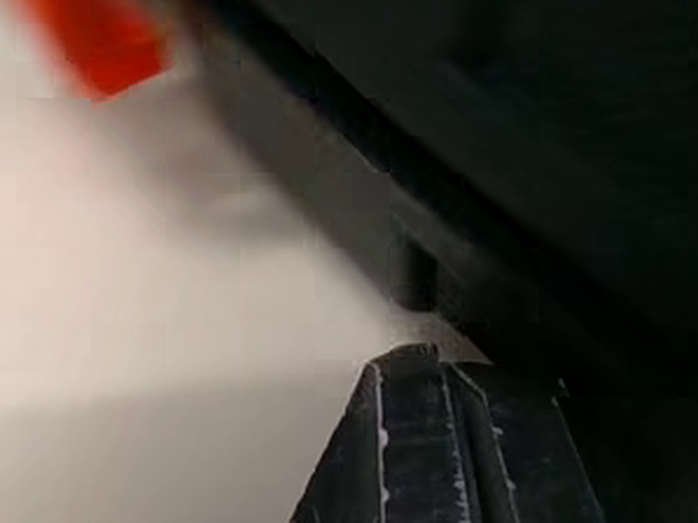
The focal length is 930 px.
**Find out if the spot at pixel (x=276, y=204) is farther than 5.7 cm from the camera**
Yes.

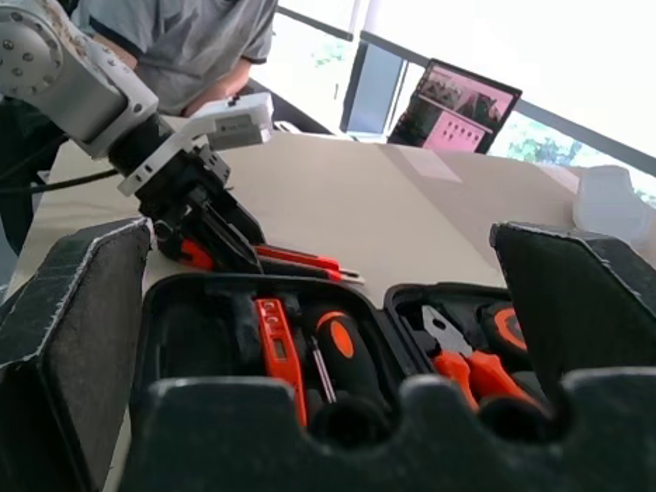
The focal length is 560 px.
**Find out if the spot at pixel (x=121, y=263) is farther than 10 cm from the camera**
No.

